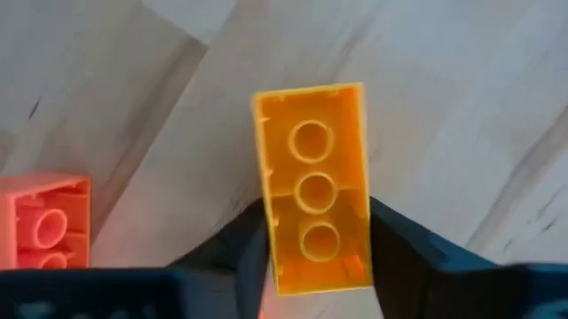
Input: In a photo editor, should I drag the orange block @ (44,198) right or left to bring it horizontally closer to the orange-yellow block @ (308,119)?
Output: right
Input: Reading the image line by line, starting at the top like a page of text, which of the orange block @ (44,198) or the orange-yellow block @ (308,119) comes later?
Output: the orange block
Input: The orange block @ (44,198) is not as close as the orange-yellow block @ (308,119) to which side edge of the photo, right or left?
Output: right
